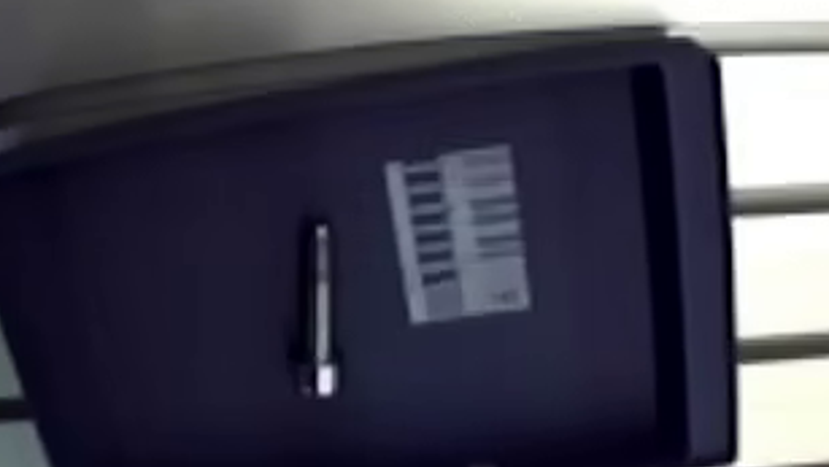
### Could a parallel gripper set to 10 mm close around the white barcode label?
No.

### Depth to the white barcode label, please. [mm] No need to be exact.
The estimated depth of the white barcode label from the camera is 294 mm.

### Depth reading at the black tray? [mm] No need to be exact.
The depth of the black tray is 318 mm.

